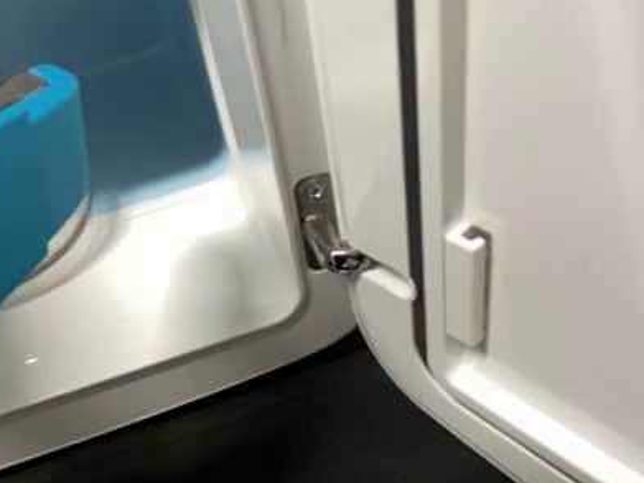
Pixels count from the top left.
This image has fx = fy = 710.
The surface at [504, 429] has a depth from the camera of 19.5 centimeters.
The Euclidean distance from the surface at [210, 480] to the surface at [611, 411] measures 12.2 centimeters.
Measured from the camera, the surface at [618, 419] is 16.8 centimeters away.
Seen from the camera, of the surface at [611, 411] and the surface at [150, 350] the further one is the surface at [150, 350].
The distance between the lens and the surface at [124, 394] is 23.2 centimeters.
The surface at [210, 480] has a depth from the camera of 22.8 centimeters.
In camera coordinates, the surface at [219, 43] has a depth of 22.0 centimeters.
